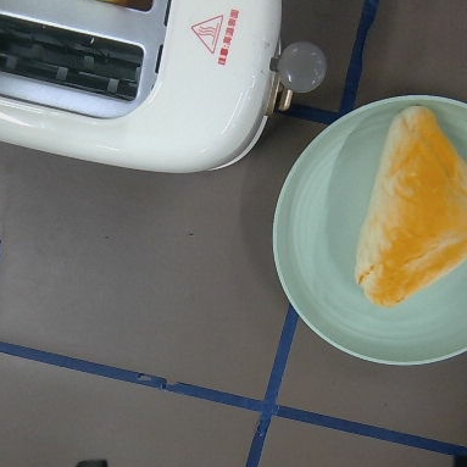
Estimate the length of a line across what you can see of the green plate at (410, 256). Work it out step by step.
Real size ≈ 19.9 cm
Endpoints: (410, 96), (410, 363)
Apparent size = 363 - 96 = 267 px
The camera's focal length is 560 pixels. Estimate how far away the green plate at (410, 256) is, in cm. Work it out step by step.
Distance = focal length * real size / apparent size = 560 * 19.9 / 267 = 41.7 cm
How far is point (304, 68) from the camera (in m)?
0.28
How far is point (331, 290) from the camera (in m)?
0.44
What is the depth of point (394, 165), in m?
0.39
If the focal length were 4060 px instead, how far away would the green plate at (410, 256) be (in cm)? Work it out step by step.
Distance = focal length * real size / apparent size = 4060 * 19.9 / 267 = 302.6 cm
